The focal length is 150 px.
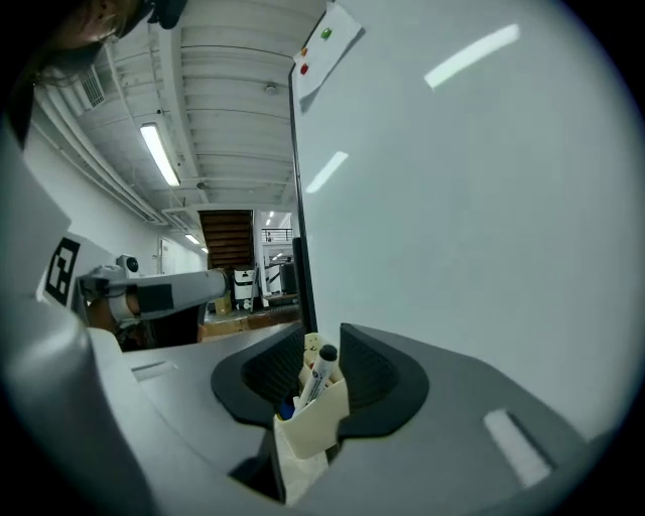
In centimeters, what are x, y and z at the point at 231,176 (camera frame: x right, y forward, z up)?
(-156.8, 221.5, 133.6)

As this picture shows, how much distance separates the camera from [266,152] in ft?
6.21

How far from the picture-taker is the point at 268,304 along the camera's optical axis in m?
2.98

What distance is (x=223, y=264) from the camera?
372.6 cm

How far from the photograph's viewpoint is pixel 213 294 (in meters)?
0.12

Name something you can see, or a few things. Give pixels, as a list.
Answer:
- cream holder (307, 424)

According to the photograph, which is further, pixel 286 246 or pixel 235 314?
pixel 286 246

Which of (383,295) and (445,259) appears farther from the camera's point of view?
(383,295)

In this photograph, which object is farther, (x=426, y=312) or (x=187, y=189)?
(x=187, y=189)

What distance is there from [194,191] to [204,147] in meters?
1.14

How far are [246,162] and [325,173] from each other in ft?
8.29

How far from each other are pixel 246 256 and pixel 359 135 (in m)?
4.29

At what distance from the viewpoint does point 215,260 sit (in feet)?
11.89

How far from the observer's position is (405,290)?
0.11 metres

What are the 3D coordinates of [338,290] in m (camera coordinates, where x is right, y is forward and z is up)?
(0.019, 0.185, -0.045)

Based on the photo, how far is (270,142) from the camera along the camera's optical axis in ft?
5.64

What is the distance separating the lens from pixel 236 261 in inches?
150.36

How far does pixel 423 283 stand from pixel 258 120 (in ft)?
7.05
